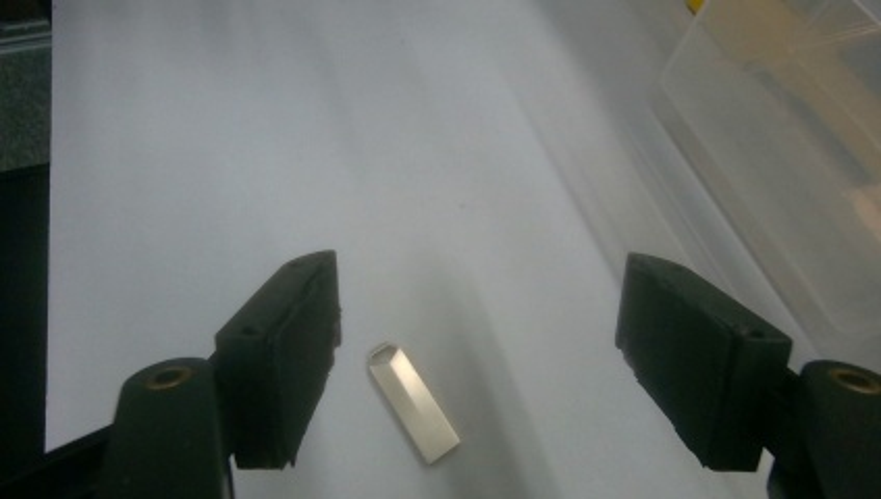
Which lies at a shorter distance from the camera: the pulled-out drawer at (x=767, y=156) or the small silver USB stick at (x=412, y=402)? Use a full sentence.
Of the pulled-out drawer at (x=767, y=156) and the small silver USB stick at (x=412, y=402), the shallower in depth is the small silver USB stick.
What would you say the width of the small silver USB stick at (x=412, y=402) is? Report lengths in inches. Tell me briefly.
The small silver USB stick at (x=412, y=402) measures 0.5 in across.
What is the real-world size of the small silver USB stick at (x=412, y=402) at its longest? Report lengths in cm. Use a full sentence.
Measured along its longest side, the small silver USB stick at (x=412, y=402) is about 3.9 cm.
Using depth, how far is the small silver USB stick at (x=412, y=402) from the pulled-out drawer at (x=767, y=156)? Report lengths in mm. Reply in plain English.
Straight-line distance, the small silver USB stick at (x=412, y=402) to the pulled-out drawer at (x=767, y=156): 189 mm.
